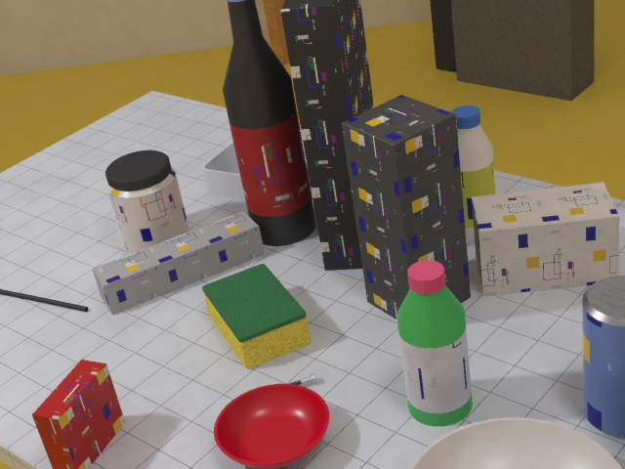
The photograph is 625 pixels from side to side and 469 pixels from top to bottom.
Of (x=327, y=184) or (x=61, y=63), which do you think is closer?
(x=327, y=184)

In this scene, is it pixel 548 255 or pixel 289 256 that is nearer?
pixel 548 255

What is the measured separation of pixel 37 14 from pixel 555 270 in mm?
3448

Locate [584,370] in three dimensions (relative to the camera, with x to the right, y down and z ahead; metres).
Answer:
(0.223, 0.112, 0.836)

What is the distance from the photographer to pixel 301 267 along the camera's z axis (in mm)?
1129

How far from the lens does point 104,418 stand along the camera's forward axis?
36.10 inches

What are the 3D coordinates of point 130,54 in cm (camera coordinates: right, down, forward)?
(-73.9, -73.1, 413.7)

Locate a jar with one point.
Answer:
[145,199]

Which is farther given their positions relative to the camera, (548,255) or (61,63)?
(61,63)

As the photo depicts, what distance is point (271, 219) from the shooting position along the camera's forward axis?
1.155 metres

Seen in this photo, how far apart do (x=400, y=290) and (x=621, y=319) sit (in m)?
0.260

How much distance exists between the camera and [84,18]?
13.325 ft

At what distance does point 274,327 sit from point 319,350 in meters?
0.053

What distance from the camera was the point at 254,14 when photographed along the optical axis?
1.059 metres

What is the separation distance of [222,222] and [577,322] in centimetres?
41.3

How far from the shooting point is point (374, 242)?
39.00 inches

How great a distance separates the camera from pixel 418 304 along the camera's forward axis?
0.832m

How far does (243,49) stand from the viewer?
107.0 cm
